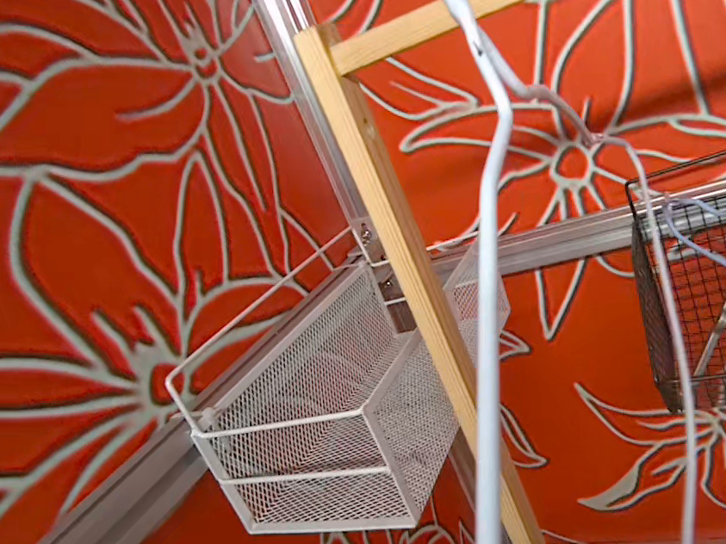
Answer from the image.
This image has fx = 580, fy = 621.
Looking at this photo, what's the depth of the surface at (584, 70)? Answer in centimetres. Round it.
Around 49 centimetres
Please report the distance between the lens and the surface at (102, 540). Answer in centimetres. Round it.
Around 36 centimetres
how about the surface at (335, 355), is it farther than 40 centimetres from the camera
Yes
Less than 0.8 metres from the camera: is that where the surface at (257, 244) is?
Yes
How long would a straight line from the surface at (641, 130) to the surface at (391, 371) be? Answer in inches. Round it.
Around 13 inches
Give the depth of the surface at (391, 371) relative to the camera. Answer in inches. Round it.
Around 14 inches
